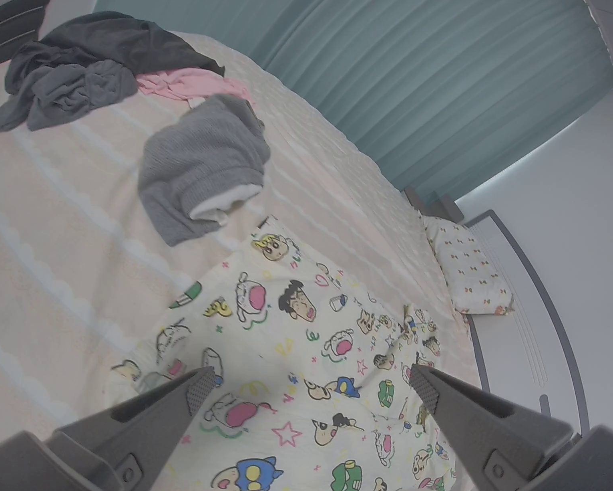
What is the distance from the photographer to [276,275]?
0.253 metres

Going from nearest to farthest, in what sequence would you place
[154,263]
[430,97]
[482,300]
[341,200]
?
[154,263] < [341,200] < [482,300] < [430,97]

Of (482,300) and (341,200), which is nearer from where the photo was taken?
(341,200)

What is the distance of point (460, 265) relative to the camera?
35.19 inches

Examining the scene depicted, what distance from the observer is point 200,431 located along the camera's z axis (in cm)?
10.6

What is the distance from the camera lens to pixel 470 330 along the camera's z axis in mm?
869

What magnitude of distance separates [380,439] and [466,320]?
99.9cm

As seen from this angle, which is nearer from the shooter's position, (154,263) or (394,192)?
(154,263)

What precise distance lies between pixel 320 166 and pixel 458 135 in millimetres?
1328

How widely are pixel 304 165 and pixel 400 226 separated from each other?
19.63 inches

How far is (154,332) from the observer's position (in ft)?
0.467

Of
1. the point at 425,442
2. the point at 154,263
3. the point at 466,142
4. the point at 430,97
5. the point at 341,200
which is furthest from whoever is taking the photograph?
the point at 466,142

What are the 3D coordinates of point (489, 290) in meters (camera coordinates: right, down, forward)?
(0.888, 0.195, 0.782)

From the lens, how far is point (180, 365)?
0.448 ft

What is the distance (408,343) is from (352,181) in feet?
1.749

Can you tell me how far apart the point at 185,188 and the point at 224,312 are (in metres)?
0.130

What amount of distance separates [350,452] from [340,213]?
17.60 inches

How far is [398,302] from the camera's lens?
45.0 centimetres

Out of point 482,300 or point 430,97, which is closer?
point 482,300

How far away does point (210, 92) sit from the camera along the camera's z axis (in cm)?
34.9

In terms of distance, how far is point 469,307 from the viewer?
77.1 centimetres

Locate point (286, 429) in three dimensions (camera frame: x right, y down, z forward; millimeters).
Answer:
(-19, 168, 147)

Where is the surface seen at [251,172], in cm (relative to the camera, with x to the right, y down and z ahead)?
(-7.6, -10.2, 28.1)
